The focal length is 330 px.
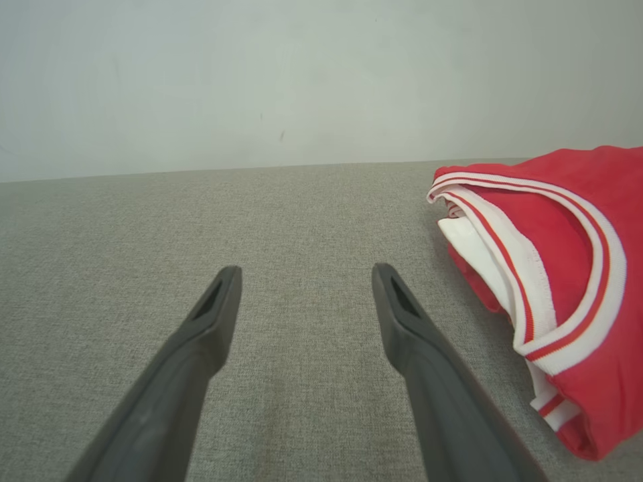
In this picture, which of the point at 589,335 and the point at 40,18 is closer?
the point at 589,335

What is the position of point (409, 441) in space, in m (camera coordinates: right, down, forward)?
(0.038, 0.086, 0.141)

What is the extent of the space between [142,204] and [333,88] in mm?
291

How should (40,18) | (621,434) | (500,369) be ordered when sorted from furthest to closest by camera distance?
(40,18) > (500,369) > (621,434)

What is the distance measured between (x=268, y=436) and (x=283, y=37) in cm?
43.7

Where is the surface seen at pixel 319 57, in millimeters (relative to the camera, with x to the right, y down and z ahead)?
(-3, -238, 425)

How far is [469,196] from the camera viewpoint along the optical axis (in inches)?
7.95

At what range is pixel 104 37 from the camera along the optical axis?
0.414 metres

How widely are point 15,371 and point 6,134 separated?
515 mm

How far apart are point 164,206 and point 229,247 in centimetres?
9.5

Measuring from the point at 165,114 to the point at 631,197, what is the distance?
0.512 m

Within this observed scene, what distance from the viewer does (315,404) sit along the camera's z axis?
15.2cm

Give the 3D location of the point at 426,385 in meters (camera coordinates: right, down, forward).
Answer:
(0.022, 0.031, 0.070)

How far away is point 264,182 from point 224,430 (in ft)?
0.730

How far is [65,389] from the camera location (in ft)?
0.527

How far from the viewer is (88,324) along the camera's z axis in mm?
189

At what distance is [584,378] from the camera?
12.2cm

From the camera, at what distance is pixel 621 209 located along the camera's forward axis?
16.9 centimetres

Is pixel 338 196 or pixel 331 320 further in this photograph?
pixel 338 196

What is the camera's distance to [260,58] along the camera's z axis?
42.6 cm

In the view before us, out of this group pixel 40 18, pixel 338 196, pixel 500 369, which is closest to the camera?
pixel 500 369

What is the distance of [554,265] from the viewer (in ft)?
0.514
